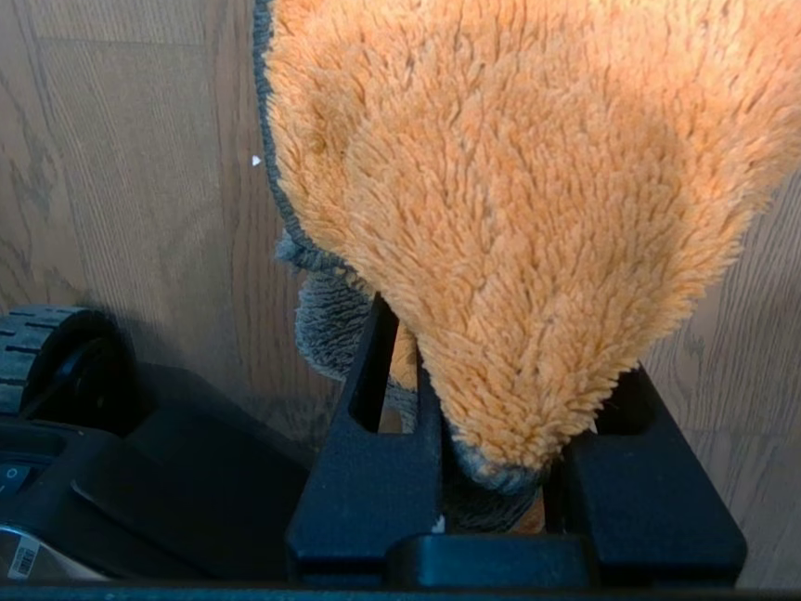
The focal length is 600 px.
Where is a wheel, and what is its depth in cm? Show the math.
Position in the image: (36, 337)
Edge pixels: (2, 317), (48, 389)
Size in the image = √((48 - 2)² + (389 - 317)²) = 85 px
Actual size ≈ 6.7 cm
Distance = focal length × actual size / size in the image = 600 × 6.7 / 85 = 47.3 cm
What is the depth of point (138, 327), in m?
0.529
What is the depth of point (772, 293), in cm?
44.6
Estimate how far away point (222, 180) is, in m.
0.461
